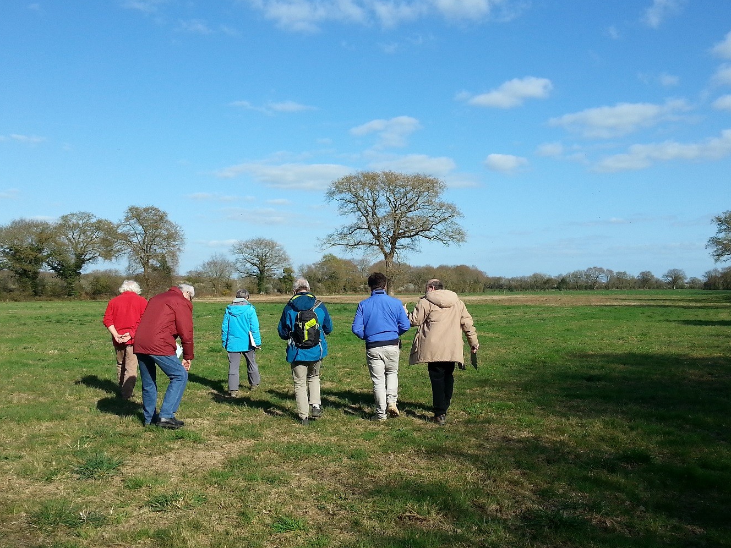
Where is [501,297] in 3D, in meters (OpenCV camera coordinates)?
(15.37, 2.66, 64.26)

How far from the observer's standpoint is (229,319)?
1033cm

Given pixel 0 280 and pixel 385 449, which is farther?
pixel 0 280

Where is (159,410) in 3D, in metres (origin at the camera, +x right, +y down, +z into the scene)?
(-3.08, 2.04, 8.54)

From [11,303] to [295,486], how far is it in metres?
57.4

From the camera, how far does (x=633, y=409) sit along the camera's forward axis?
8859mm

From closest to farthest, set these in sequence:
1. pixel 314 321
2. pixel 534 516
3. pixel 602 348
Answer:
pixel 534 516, pixel 314 321, pixel 602 348

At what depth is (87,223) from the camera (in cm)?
6453

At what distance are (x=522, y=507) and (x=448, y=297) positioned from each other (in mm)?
3636

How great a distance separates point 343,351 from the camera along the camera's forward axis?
16725 millimetres

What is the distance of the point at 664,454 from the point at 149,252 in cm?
6312

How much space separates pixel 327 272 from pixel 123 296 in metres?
70.3

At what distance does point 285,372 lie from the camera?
12979mm

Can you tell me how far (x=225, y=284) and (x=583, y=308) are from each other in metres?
52.6

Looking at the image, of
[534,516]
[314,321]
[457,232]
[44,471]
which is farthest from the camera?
[457,232]

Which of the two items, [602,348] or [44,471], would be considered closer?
[44,471]

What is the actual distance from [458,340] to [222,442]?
3.45 m

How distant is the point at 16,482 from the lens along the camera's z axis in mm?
5793

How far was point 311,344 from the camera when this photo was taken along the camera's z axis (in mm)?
7939

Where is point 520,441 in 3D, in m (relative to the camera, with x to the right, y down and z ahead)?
(1.97, 2.13, 7.21)

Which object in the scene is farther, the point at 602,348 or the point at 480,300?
the point at 480,300

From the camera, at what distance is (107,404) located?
9.60 metres

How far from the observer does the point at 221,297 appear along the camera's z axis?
70329mm
